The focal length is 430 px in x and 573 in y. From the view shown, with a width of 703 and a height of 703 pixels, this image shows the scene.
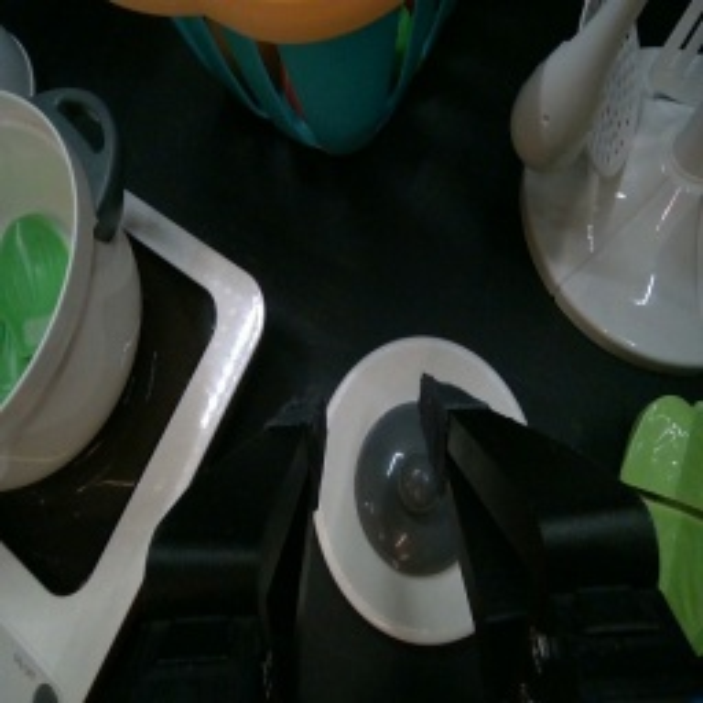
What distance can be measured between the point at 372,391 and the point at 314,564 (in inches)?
2.54

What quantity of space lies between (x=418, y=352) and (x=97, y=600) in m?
0.16

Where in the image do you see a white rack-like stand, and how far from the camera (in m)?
(619,210), 0.208 m

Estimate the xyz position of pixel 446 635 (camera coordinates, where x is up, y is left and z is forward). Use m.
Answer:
(-0.088, -0.038, 0.177)

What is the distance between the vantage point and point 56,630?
174 mm

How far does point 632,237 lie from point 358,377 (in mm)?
141

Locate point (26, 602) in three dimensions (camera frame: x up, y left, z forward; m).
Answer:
(-0.079, 0.137, 0.178)

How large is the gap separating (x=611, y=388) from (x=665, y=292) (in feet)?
0.14

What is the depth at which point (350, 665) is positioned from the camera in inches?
7.14

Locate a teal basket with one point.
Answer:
(344, 83)

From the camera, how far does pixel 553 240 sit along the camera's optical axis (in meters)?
0.21

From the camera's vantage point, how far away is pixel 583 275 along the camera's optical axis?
208 mm

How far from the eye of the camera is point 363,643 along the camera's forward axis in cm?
18.3

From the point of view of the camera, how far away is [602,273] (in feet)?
0.68

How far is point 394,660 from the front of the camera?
0.18 meters

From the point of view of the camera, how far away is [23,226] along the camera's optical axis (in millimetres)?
201

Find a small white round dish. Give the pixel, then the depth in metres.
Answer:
(413, 591), 0.183 metres
